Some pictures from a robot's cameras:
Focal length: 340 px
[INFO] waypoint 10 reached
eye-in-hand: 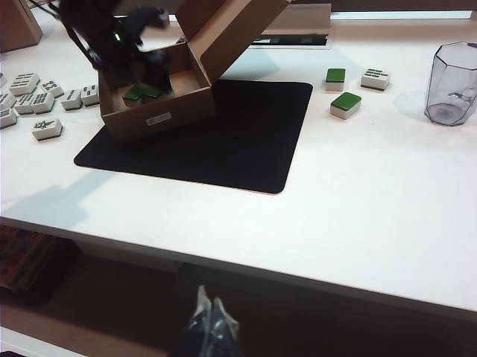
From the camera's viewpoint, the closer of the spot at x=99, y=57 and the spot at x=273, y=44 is the spot at x=99, y=57.
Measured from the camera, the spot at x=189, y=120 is 24 inches away.
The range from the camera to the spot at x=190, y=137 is 23 inches.
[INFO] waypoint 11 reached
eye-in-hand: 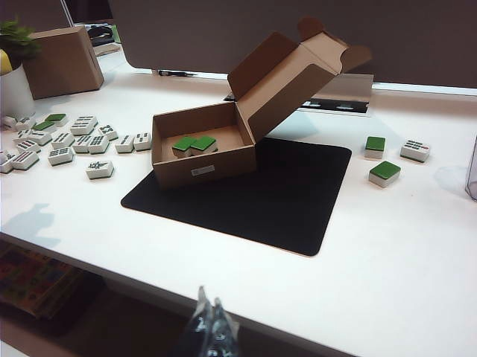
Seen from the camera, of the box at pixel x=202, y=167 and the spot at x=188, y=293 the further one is the box at pixel x=202, y=167.
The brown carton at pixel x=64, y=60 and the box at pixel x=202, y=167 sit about 27 inches from each other.
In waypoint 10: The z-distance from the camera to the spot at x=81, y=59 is 34 inches.
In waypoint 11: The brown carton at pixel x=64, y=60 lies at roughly 40 inches from the camera.
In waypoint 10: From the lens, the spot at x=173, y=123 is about 24 inches away.
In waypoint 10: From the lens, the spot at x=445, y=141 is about 20 inches away.
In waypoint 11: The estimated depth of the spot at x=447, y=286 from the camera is 17 inches.
